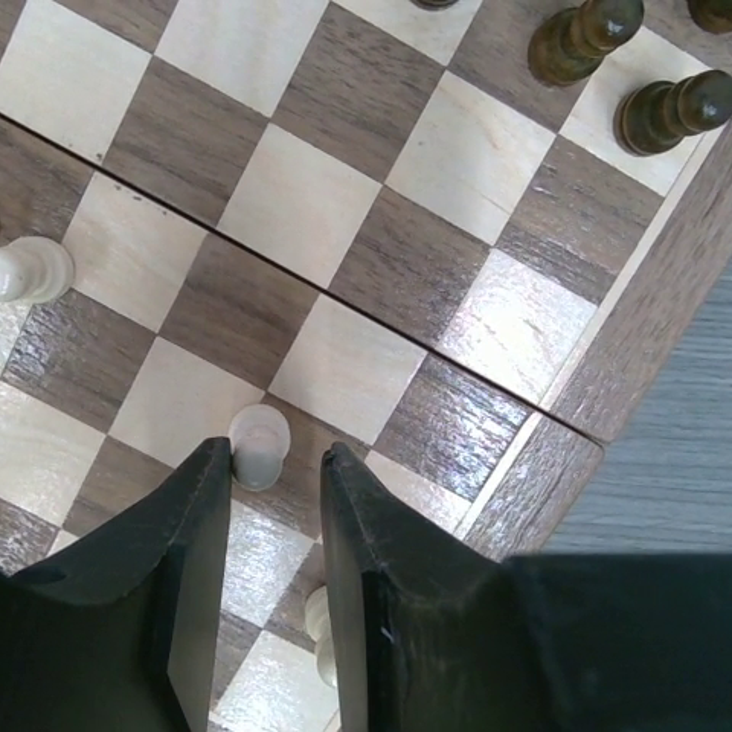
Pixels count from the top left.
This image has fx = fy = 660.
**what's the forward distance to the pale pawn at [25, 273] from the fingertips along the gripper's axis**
0.9 in

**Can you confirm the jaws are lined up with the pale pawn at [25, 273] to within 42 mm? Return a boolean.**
false

